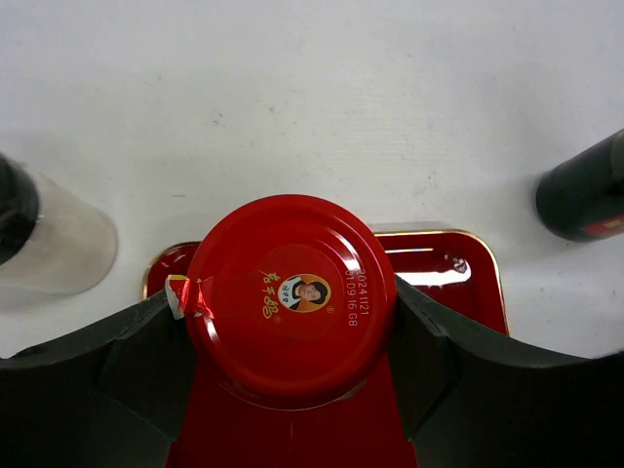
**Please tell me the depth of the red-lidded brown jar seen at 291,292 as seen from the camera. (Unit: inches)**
4.6

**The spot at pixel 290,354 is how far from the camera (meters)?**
0.112

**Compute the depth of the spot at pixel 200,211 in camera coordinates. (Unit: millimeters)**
277

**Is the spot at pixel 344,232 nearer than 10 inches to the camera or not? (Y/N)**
Y

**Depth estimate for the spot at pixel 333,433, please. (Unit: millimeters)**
248

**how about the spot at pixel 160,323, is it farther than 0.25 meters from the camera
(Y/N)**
N

